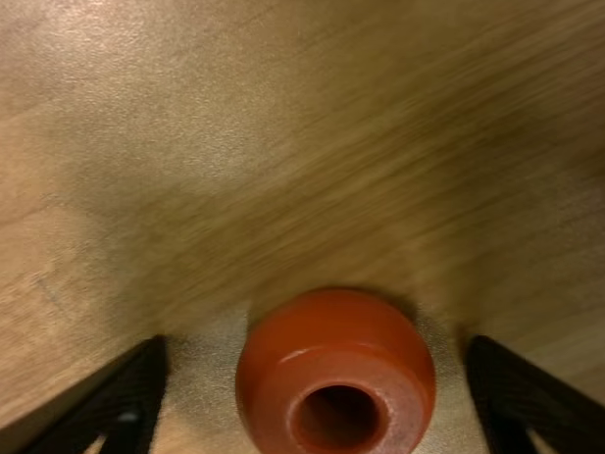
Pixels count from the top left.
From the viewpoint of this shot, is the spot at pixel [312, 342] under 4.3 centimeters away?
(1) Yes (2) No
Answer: (2)
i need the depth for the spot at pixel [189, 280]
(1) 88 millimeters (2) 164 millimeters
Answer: (1)
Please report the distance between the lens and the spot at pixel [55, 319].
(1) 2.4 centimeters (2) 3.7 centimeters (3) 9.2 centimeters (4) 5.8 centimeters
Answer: (3)
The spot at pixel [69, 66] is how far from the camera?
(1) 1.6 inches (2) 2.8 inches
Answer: (2)
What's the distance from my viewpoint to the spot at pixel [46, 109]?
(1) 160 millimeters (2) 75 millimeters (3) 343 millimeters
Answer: (2)
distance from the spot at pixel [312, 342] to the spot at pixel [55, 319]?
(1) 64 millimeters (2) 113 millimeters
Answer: (1)
